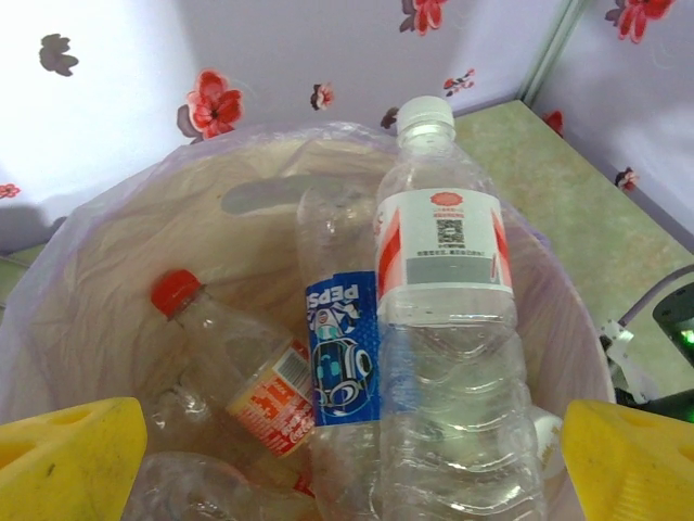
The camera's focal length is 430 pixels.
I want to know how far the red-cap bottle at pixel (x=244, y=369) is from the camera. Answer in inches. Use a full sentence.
The z-distance from the camera to the red-cap bottle at pixel (x=244, y=369) is 10.1 inches.
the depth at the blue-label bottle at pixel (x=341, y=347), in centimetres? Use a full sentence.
The estimated depth of the blue-label bottle at pixel (x=341, y=347) from the camera is 22.2 centimetres.
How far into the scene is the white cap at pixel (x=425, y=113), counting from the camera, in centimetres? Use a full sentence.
The distance between the lens and the white cap at pixel (x=425, y=113) is 23.2 centimetres.
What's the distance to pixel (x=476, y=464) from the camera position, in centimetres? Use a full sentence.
The range from the camera to pixel (x=476, y=464) is 16.5 centimetres.
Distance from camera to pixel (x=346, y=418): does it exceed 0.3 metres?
No.
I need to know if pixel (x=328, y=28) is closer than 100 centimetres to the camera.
Yes.
